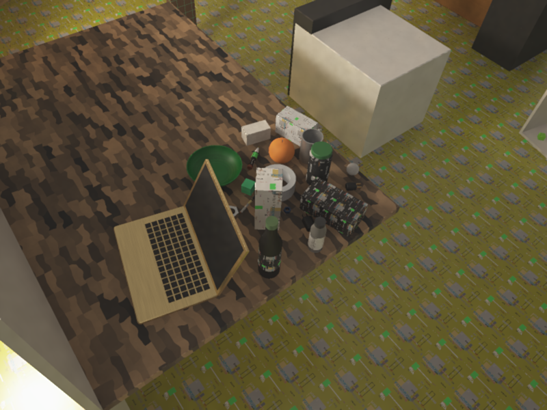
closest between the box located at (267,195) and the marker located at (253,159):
the box
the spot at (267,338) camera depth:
1.88 m
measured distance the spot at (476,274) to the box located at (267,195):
1.35 m
